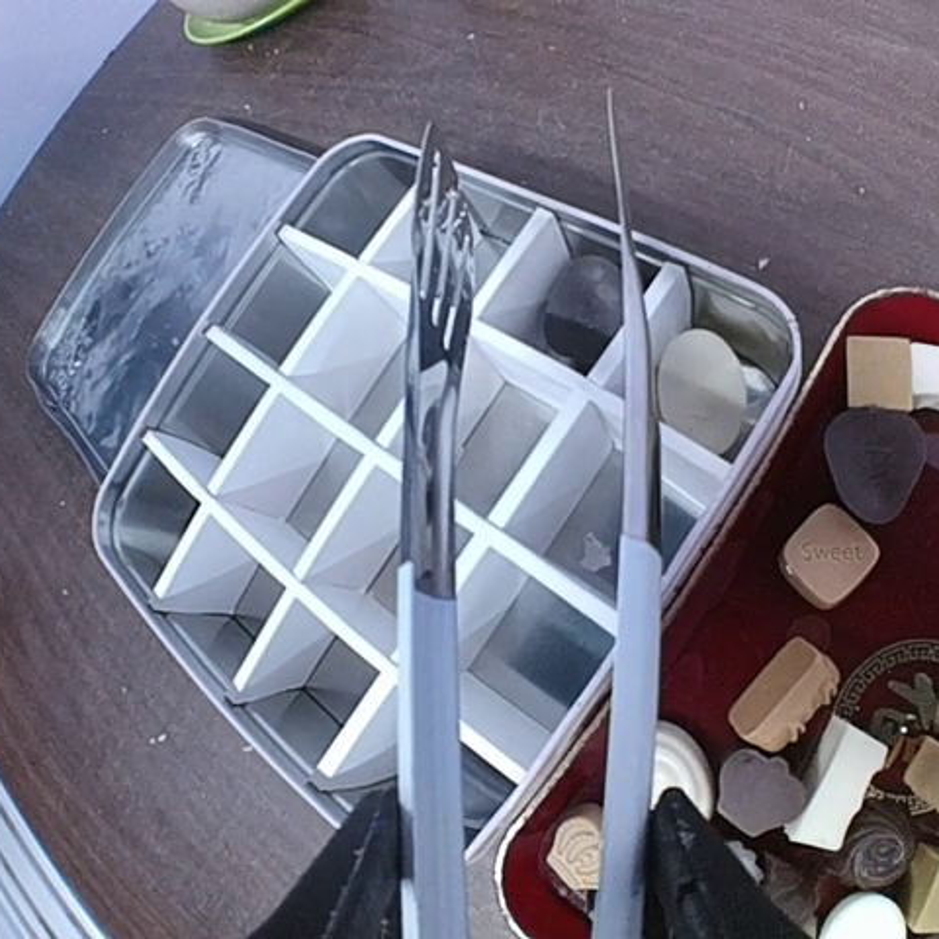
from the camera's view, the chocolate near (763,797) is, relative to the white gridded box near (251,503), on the right.
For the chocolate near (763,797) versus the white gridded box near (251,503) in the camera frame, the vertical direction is down.
